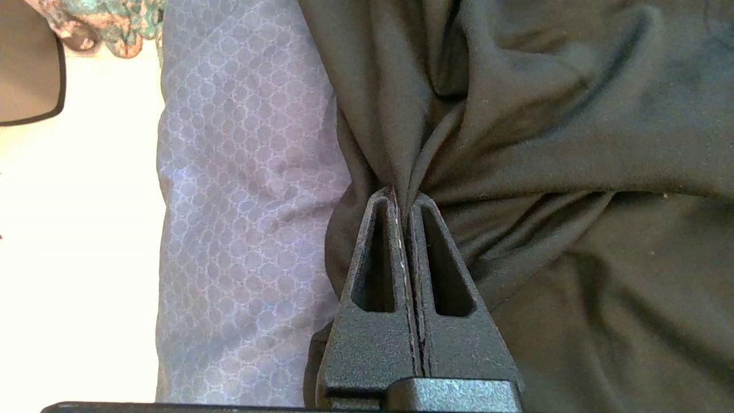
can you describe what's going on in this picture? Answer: a gripper with its two fingers closed is pinching a piece of bunched-up fabric. the fabric lies over another patterned textile, with a pale surface off to the left. a couple of other items are partly visible in the top left corner.
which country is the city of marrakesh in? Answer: marrakesh is in morocco.
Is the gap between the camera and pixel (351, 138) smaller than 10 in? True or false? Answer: True
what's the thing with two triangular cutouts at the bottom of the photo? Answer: a pair of gripper fingers
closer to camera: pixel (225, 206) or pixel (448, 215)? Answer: pixel (448, 215)
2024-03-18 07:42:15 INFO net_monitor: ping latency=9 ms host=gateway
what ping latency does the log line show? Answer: the log shows a ping latency of 9 ms.
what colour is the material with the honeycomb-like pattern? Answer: it's a greyish blue-purple.
